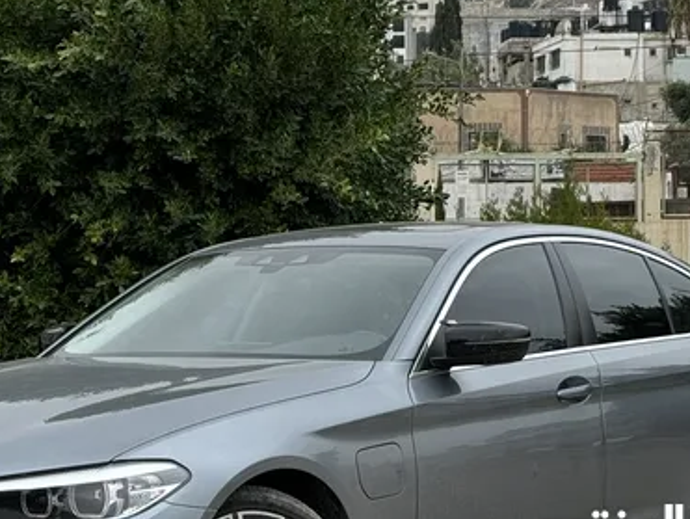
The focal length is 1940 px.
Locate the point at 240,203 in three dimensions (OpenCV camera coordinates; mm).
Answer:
(-645, -346, 12010)

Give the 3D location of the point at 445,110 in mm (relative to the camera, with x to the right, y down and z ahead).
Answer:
(736, -1090, 14230)

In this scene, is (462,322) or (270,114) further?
(270,114)

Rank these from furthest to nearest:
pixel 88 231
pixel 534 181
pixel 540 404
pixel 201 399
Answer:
pixel 534 181 → pixel 88 231 → pixel 540 404 → pixel 201 399

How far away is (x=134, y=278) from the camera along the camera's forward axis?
11762mm

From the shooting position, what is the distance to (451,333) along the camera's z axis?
6.50 metres

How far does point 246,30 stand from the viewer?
11.8 metres

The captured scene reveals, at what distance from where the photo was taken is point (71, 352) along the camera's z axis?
7.29m

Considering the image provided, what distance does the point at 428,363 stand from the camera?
6.59m

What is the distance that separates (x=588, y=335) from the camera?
7.45m

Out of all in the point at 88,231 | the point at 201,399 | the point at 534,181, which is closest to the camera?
the point at 201,399

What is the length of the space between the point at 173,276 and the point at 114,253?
13.8 ft

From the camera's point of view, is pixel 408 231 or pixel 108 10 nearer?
pixel 408 231

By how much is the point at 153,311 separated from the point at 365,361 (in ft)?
4.05

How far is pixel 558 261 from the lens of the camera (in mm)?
7542

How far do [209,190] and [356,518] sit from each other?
607 centimetres

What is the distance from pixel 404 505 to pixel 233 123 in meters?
5.83

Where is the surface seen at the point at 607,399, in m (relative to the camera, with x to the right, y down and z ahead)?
(0.97, 0.52, 7.26)

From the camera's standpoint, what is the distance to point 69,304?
38.9 ft

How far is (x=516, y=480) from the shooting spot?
6.74 metres

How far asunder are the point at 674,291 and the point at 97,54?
468 centimetres

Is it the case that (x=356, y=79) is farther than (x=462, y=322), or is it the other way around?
(x=356, y=79)

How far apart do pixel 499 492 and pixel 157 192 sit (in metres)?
5.62
